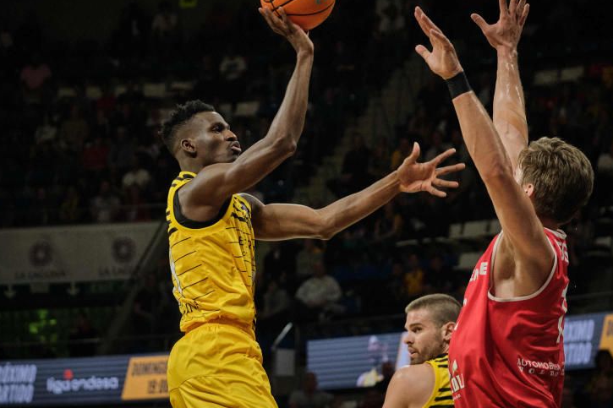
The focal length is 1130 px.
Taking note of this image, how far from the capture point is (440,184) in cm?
579

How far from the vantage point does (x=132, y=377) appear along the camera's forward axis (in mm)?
16363

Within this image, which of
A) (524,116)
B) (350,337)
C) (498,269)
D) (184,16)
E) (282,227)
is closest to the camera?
(498,269)

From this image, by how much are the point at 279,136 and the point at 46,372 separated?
12.8 meters

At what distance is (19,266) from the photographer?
19.2m

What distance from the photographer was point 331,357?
1497 cm

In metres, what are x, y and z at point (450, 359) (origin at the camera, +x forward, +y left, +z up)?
(4.22, -0.54, -0.59)

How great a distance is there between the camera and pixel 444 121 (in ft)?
60.7

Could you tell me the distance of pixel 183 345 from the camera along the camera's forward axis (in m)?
5.20

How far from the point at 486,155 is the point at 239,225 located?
1913 millimetres

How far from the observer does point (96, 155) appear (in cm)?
2131

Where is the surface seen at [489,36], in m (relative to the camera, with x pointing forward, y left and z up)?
(4.72, -0.77, 0.70)

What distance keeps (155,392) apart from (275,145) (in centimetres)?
1169

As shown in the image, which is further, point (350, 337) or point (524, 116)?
point (350, 337)

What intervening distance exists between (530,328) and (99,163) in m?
17.9

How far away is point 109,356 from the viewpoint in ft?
54.3

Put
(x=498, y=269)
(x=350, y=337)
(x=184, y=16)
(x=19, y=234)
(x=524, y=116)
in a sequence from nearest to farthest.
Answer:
(x=498, y=269), (x=524, y=116), (x=350, y=337), (x=19, y=234), (x=184, y=16)

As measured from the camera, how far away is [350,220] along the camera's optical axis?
5.80 metres

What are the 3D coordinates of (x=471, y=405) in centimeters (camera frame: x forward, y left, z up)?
(411, -60, -74)

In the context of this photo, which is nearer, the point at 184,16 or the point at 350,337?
the point at 350,337

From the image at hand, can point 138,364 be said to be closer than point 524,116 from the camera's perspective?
No

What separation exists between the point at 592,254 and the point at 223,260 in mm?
10613

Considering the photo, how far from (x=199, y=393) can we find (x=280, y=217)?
117cm
